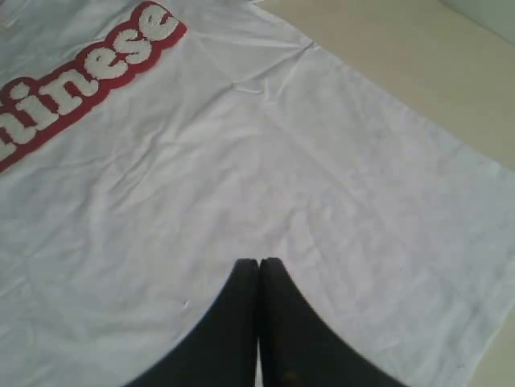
The arm's lateral step to align the jaws with the white T-shirt seen at x=194, y=141 is 6 cm left.
The estimated depth of the white T-shirt seen at x=194, y=141 from the camera is 39 cm.
